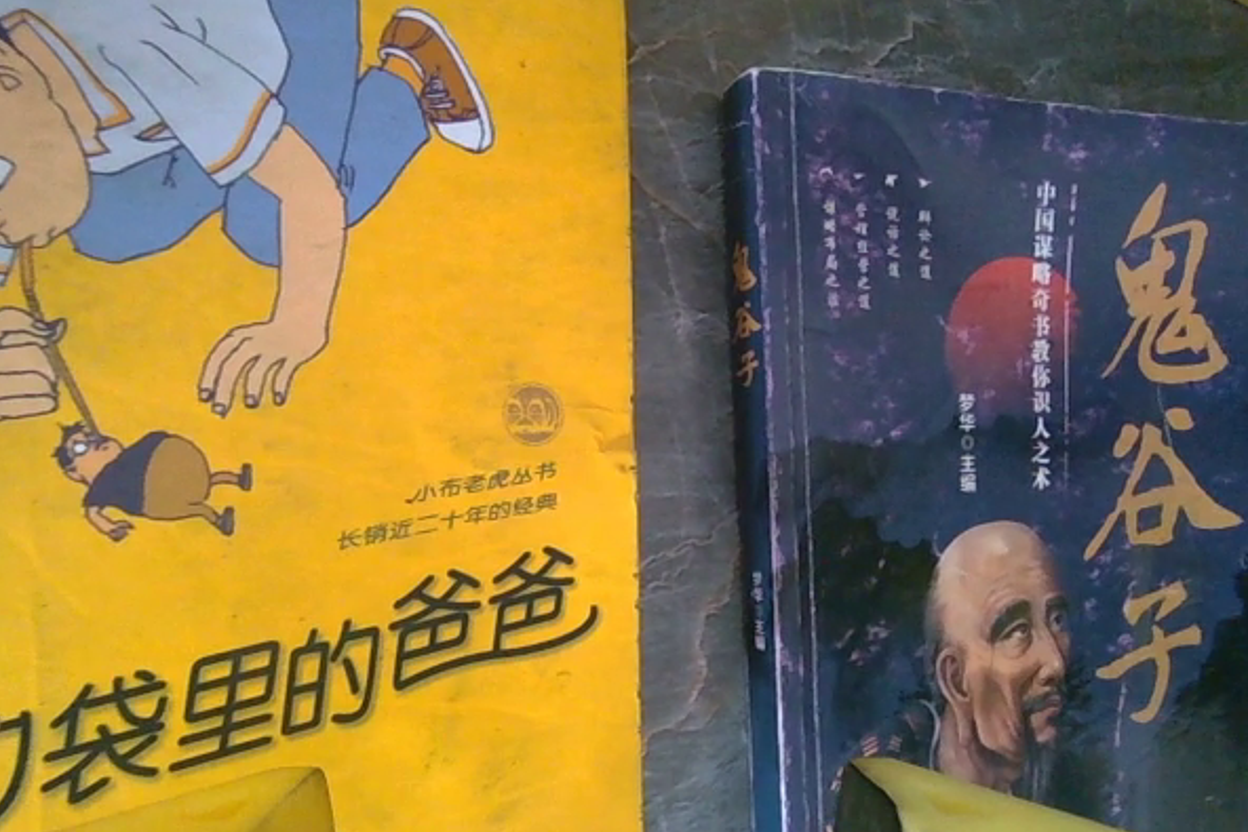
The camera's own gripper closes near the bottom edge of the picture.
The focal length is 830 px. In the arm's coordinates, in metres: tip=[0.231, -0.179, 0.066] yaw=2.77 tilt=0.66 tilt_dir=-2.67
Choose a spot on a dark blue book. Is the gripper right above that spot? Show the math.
Dark blue book: pixel (996, 308)
Where the gripper would land: (464, 727)
Gap right in the image ≈ 0.120 m
Gap up in the image ≈ 0.078 m
Image right, in the arm's axes = (cos(yaw), sin(yaw)) = (cos(2.77), sin(2.77)) = (-0.932, 0.363)
Image up, in the arm's axes = (-sin(yaw), cos(yaw)) = (-0.363, -0.932)
Move = gap right × image right + gap up × image up = 0.120 × (-0.932, 0.363) + 0.078 × (-0.363, -0.932) = (-0.140, -0.029) m
Target = tip + move = (0.231, -0.179) + (-0.140, -0.029) = (0.091, -0.208) m
Length of the move = √((-0.140)² + (-0.029)²) = 0.143 m
Lined up (within 0.02 m)? 0.143 ≥ 0.02, so no
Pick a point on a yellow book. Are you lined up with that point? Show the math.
Yellow book: pixel (270, 323)
Where the gripper would land: (464, 727)
Gap right in the image ≈ -0.028 m
Gap up in the image ≈ 0.062 m
Image right, in the arm's axes = (cos(yaw), sin(yaw)) = (cos(2.77), sin(2.77)) = (-0.932, 0.363)
Image up, in the arm's axes = (-sin(yaw), cos(yaw)) = (-0.363, -0.932)
Move = gap right × image right + gap up × image up = -0.028 × (-0.932, 0.363) + 0.062 × (-0.363, -0.932) = (0.004, -0.068) m
Target = tip + move = (0.231, -0.179) + (0.004, -0.068) = (0.235, -0.247) m
Length of the move = √(0.004² + (-0.068)²) = 0.068 m
Lined up (within 0.02 m)? 0.068 ≥ 0.02, so no
